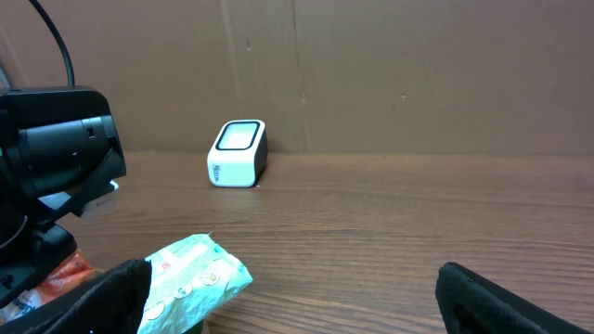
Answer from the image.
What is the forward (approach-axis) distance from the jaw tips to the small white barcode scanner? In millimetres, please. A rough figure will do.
411 millimeters

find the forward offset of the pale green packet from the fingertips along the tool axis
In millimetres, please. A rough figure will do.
86 millimeters

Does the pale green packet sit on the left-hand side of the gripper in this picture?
yes

